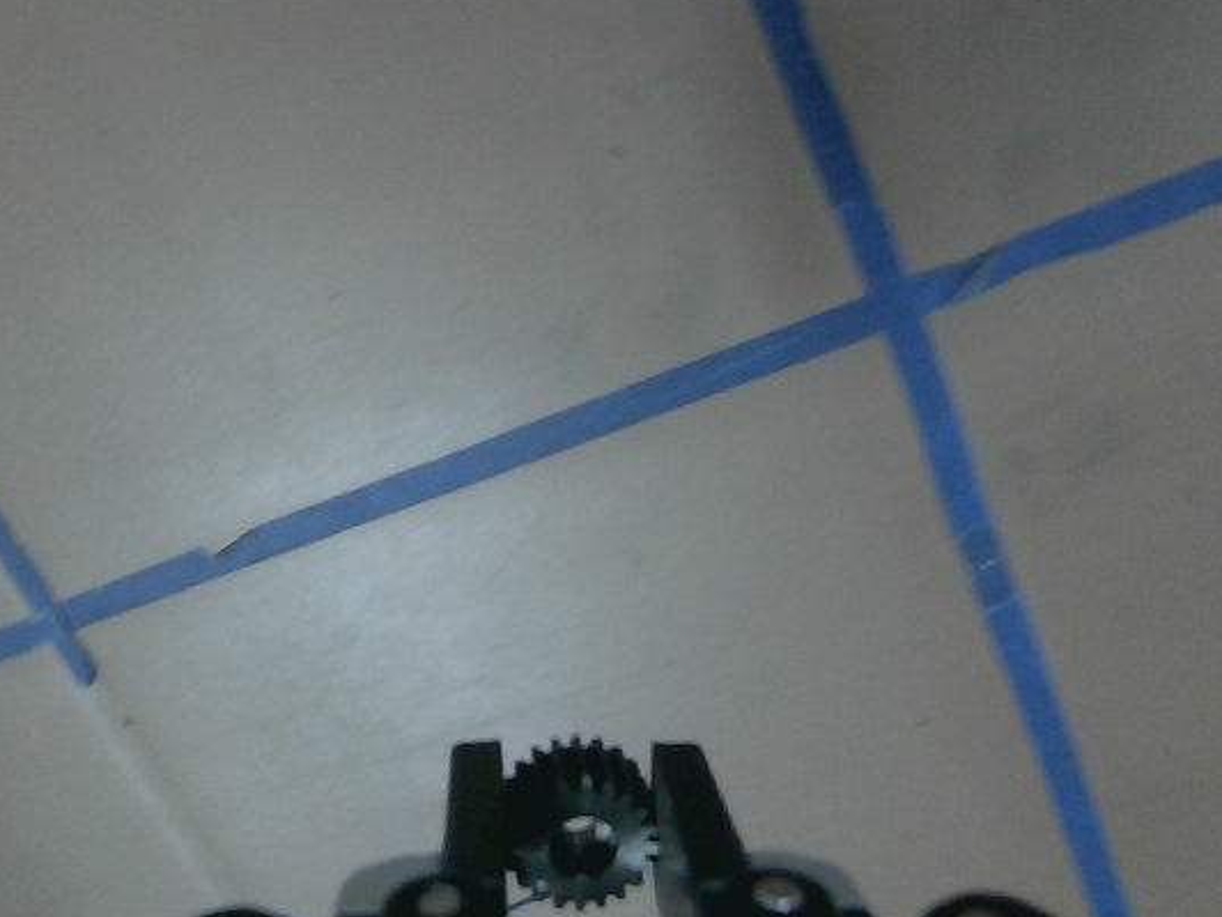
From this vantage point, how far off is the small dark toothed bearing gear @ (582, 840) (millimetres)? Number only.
142

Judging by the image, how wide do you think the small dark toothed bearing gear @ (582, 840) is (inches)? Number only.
0.7

